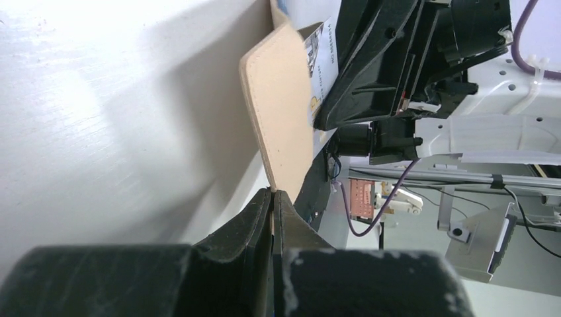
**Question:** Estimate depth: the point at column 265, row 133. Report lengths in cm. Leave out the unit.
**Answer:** 12.9

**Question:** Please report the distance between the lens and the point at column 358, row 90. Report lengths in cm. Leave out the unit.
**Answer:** 20.6

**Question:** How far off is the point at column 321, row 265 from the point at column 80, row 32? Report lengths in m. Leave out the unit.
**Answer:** 0.102

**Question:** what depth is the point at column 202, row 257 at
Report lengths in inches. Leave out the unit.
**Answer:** 1.6

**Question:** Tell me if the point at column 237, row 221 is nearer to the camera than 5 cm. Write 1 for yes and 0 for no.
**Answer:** 0

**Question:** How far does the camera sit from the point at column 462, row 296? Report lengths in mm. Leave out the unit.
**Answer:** 32

